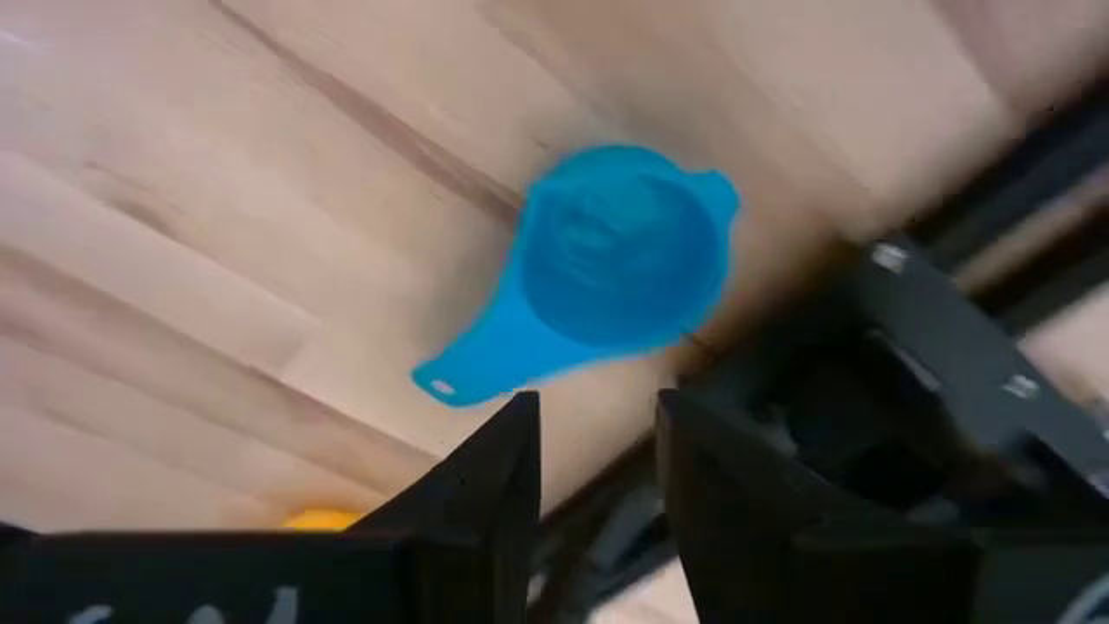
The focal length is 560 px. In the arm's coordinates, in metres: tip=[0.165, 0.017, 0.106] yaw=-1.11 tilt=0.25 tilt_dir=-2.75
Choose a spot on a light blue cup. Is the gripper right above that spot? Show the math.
Light blue cup: pixel (617, 260)
Where the gripper would land: (585, 198)
Error right in the image ≈ 0.013 m
Error up in the image ≈ -0.023 m
Image right, in the arm's axes = (cos(yaw), sin(yaw)) = (cos(-1.11), sin(-1.11)) = (0.445, -0.896)
Image up, in the arm's axes = (-sin(yaw), cos(yaw)) = (0.896, 0.445)
Move = error right × image right + error up × image up = 0.013 × (0.445, -0.896) + (-0.023) × (0.896, 0.445) = (-0.015, -0.022) m
Target = tip + move = (0.165, 0.017) + (-0.015, -0.022) = (0.150, -0.005) m
Length of the move = √((-0.015)² + (-0.022)²) = 0.027 m
Lined up (within 0.02 m)? 0.027 ≥ 0.02, so no
